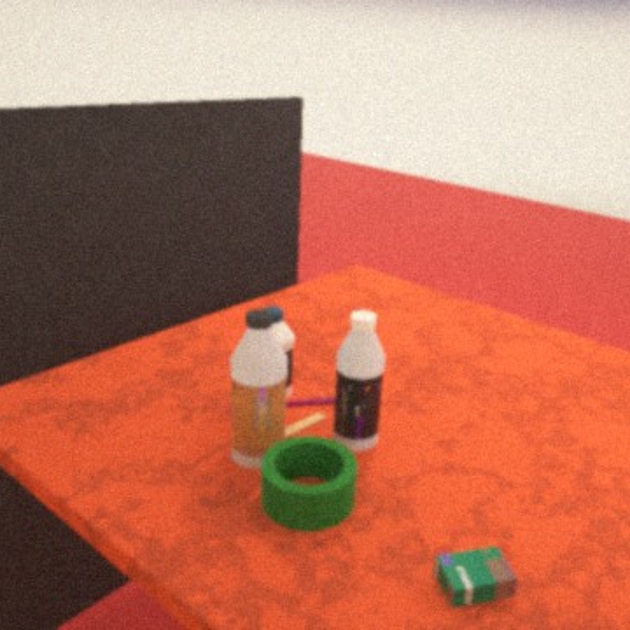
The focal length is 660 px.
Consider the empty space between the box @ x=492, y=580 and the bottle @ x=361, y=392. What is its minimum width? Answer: About 21 cm
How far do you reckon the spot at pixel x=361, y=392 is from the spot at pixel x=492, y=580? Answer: About 26 cm
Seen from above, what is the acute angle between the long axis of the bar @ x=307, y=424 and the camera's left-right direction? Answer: About 43°
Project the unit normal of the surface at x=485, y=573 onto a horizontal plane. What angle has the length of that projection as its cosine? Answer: About 90°
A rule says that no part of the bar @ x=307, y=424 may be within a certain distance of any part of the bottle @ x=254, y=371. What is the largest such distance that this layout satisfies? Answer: About 1 cm
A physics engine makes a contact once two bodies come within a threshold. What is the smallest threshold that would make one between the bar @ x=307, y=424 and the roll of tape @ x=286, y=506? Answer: About 7 cm
